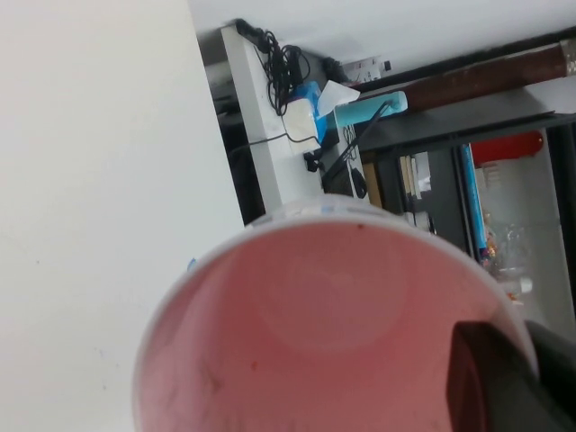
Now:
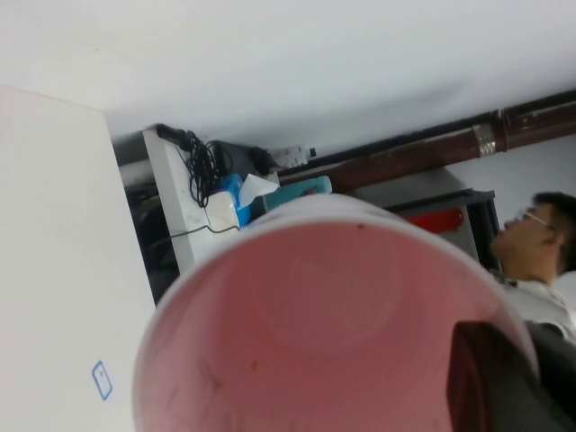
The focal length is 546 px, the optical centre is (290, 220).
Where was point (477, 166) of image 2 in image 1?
[562, 86]
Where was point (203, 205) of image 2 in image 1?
[281, 113]
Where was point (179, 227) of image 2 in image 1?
[259, 133]
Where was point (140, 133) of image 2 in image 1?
[219, 30]
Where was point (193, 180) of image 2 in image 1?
[270, 85]
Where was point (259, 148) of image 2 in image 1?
[332, 59]
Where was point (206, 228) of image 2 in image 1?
[286, 136]
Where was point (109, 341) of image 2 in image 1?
[201, 239]
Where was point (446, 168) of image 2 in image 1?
[527, 88]
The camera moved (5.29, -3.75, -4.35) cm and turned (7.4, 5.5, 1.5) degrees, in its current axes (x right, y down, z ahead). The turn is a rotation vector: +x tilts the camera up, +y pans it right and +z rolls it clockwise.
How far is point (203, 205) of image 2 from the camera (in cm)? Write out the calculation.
Match in image 1: (281, 113)
Lens distortion: small
Corrected for the turn = (281, 113) rotated by (-7.4, -5.5, -1.5) degrees = (227, 185)
Disparity in x = 227 - 203 = 24 px
Pixels from centre = 227 - 290 = -63 px
Depth = (focal length * move right - pixels from centre * move ahead) / disparity = (546 * 5.29 - (-63) * (-4.35)) / 24 = (2888.34 - 274.05) / 24 = 2614.29 / 24 = 108.9 cm
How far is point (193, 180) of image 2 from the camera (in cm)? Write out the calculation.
Match in image 1: (270, 85)
Lens distortion: small
Corrected for the turn = (270, 85) rotated by (-7.4, -5.5, -1.5) degrees = (216, 158)
Disparity in x = 216 - 193 = 23 px
Pixels from centre = 216 - 290 = -74 px
Depth = (focal length * move right - pixels from centre * move ahead) / disparity = (546 * 5.29 - (-74) * (-4.35)) / 23 = (2888.34 - 321.9) / 23 = 2566.44 / 23 = 111.6 cm
